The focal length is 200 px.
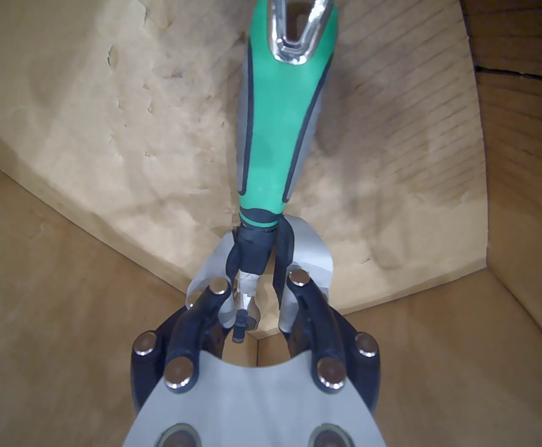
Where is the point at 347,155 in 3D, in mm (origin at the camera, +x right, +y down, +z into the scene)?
(51, -40, 123)

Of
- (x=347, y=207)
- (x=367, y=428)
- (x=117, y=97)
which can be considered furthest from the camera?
(x=347, y=207)

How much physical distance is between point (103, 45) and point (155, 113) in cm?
3.7

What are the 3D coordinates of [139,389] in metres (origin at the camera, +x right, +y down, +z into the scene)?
(-0.042, 0.056, 0.066)

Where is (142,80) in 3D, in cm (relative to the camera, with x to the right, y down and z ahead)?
(-6.3, -7.3, 10.1)

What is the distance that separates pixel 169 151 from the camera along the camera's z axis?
0.418ft

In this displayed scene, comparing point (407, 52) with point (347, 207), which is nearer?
point (407, 52)

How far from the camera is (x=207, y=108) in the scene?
10.9 centimetres

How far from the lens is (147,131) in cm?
11.9

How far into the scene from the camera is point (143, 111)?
0.364ft

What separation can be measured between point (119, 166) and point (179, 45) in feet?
0.284

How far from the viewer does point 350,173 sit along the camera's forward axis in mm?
130

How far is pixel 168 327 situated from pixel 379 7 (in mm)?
158

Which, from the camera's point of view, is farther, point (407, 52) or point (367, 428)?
point (407, 52)

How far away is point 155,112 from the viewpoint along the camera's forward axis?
111 mm

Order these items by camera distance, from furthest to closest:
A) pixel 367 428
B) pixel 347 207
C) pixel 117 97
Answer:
pixel 347 207 → pixel 117 97 → pixel 367 428

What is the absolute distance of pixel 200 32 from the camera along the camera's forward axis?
0.086 metres

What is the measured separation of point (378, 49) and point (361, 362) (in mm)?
130

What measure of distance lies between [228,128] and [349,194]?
91 mm

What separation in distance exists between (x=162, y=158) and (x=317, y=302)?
123 mm

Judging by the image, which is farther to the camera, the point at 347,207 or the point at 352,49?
the point at 347,207

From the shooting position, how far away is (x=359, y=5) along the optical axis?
7.6 cm

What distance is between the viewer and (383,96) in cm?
9.9
